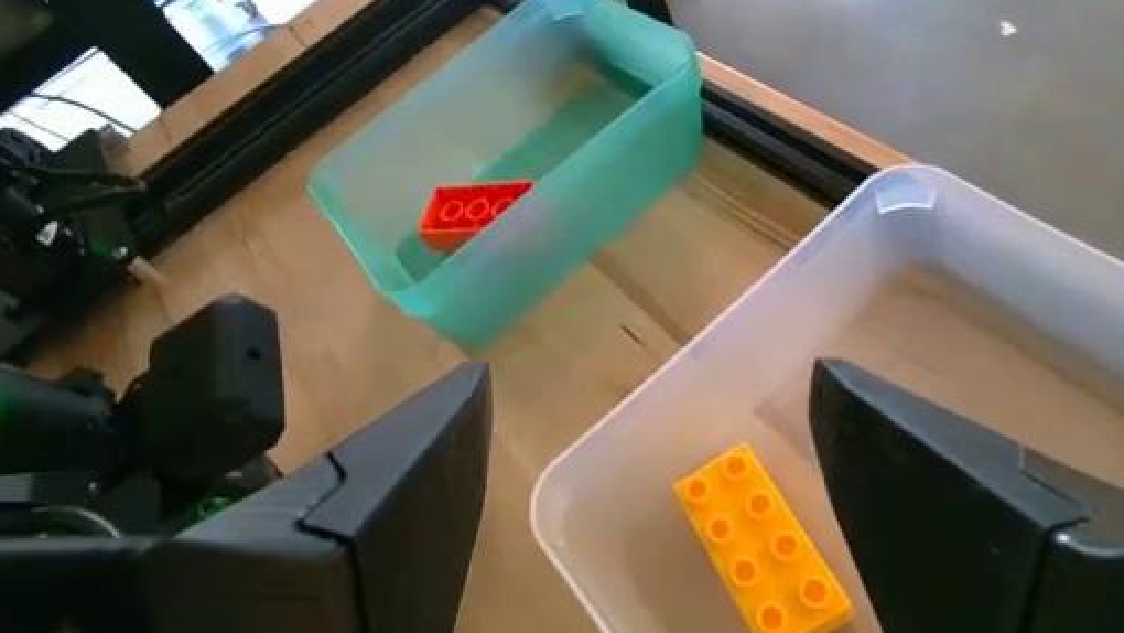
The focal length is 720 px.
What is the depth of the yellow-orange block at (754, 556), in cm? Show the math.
True size: about 3.2 cm
Edge pixels: (720, 578), (800, 527)
Apparent size = sqrt((800 - 720)^2 + (578 - 527)^2) = 95 px
Distance from the camera = focal length * true size / apparent size = 720 * 3.2 / 95 = 24.3 cm
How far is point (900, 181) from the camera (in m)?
0.259
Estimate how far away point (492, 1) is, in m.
0.535
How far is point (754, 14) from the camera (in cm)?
176.1
